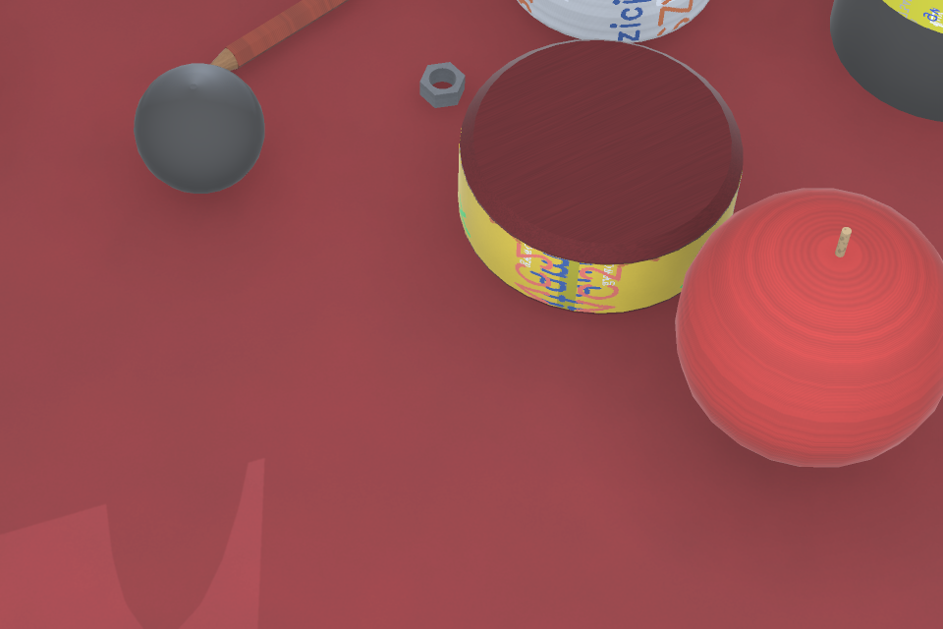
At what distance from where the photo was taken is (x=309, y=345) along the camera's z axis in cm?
57.7

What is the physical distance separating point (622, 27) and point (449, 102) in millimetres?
62

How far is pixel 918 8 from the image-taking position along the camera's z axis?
594 millimetres

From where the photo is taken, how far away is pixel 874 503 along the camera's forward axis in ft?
1.81

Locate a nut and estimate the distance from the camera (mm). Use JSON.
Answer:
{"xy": [438, 76], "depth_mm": 631}

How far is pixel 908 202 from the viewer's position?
2.004 ft

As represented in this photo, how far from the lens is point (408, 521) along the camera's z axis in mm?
545

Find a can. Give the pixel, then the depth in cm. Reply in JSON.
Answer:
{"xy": [596, 174], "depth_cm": 57.0}

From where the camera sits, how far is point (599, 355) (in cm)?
57.7

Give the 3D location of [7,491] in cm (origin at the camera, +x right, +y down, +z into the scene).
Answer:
(-13.1, 5.0, 54.8)

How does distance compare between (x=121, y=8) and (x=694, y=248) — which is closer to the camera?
(x=694, y=248)

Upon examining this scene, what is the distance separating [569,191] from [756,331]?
0.08 meters

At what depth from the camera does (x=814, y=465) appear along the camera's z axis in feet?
1.74

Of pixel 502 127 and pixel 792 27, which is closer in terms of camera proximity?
pixel 502 127

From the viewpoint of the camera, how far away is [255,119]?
1.928 ft

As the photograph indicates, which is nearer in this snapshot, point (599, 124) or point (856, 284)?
point (856, 284)

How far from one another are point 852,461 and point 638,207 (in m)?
0.10

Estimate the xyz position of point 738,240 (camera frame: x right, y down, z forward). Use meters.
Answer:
(0.072, -0.020, 0.523)

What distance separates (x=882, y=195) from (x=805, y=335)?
124 mm
